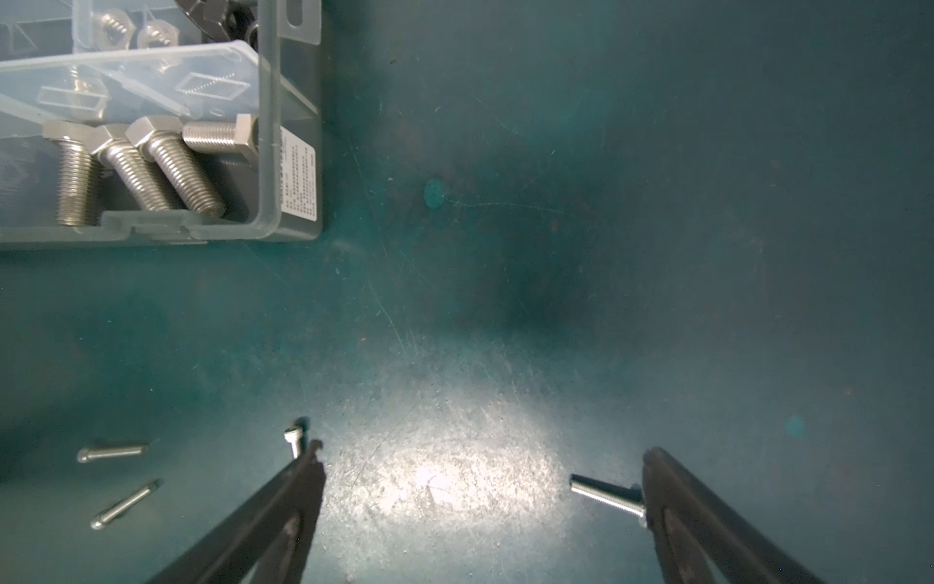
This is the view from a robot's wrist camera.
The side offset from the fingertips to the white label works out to 83 mm left.
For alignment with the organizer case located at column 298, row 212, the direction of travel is left.
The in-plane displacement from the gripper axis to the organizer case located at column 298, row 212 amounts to 83 mm left and 46 mm up.
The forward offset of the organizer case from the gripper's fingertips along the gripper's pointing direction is 91 mm.
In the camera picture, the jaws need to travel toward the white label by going up.
